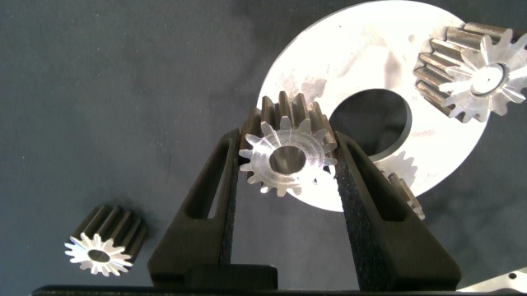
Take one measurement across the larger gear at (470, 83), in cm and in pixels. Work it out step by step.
Real span ≈ 4.6 cm
Opposite edges: (470, 23), (470, 118)
Span in pixels = 118 - 23 = 95 px
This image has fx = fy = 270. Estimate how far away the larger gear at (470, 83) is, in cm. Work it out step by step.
Distance from the camera = focal length × real span / span in pixels = 270 × 4.6 / 95 = 13.1 cm
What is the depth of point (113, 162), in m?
0.189
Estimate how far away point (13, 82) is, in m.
0.159
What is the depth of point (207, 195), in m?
0.090
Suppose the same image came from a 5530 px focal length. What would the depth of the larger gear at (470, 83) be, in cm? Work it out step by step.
Distance from the camera = focal length × real span / span in pixels = 5530 × 4.6 / 95 = 267.8 cm
